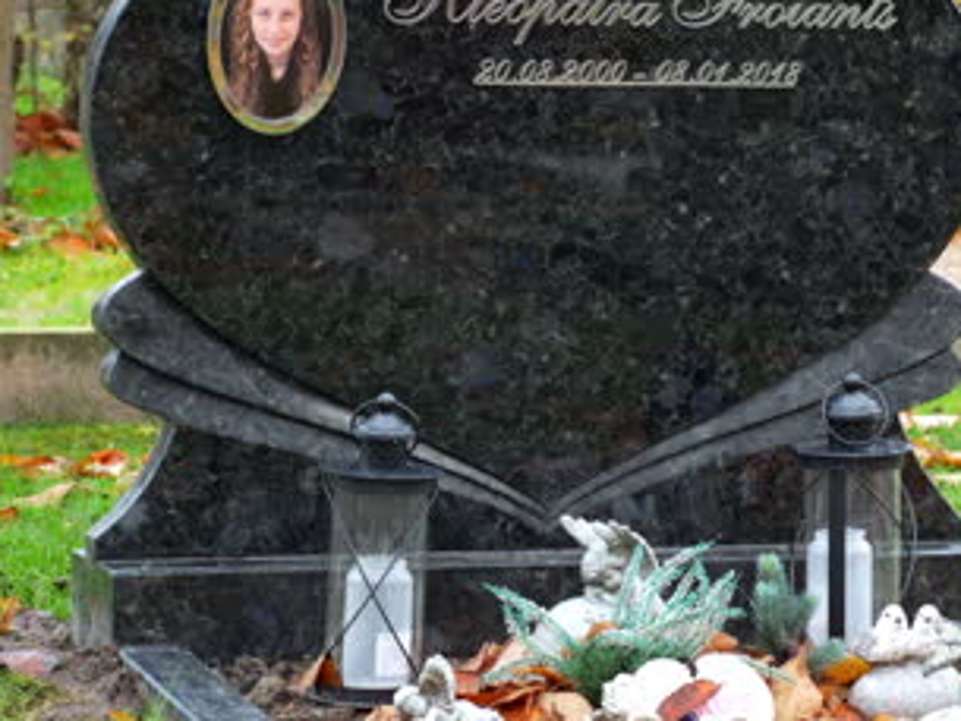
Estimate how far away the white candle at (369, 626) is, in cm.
521.9
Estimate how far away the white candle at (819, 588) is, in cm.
553.1
